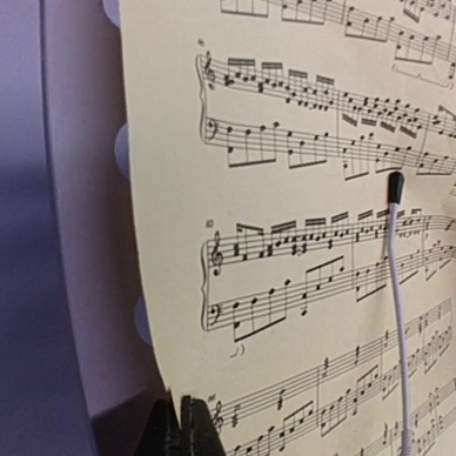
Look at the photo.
**would 10cm of forward travel leave the gripper short of the sheet @ (297, 68)
A: Yes
B: No**
B

